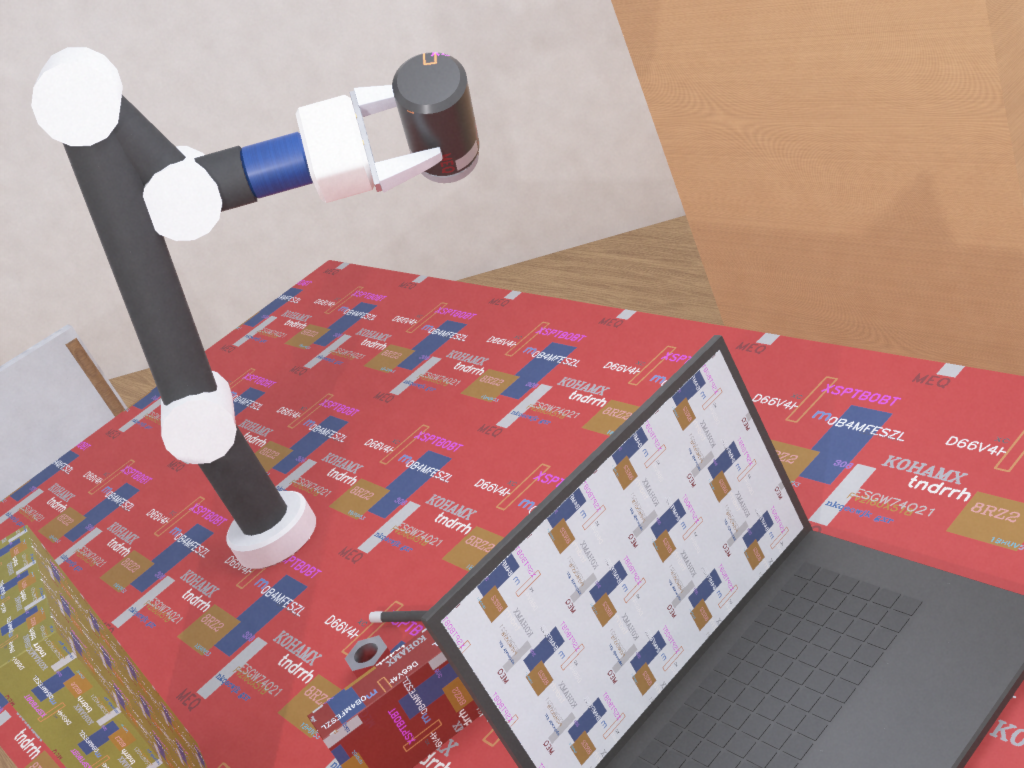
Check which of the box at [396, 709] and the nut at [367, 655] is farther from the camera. The nut
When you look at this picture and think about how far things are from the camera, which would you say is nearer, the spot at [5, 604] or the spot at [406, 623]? The spot at [5, 604]
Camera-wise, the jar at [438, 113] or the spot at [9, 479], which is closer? The jar at [438, 113]
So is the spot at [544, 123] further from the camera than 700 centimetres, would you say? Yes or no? No
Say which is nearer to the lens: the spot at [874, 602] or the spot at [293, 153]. The spot at [874, 602]
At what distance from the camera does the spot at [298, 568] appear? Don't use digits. One hundred thirty-two centimetres
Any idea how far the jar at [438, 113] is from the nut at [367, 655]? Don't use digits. Fifty-two centimetres
